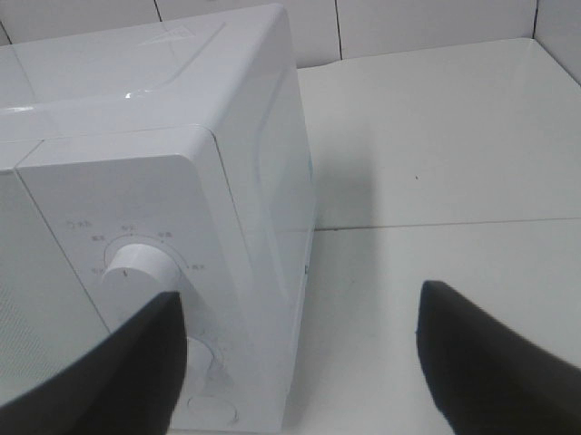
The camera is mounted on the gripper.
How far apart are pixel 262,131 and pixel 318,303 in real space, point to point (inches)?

6.8 in

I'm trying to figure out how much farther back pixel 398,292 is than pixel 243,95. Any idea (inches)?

4.7 in

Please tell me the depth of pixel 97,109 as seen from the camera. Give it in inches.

10.0 in

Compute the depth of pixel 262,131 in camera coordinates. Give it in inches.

12.4 in

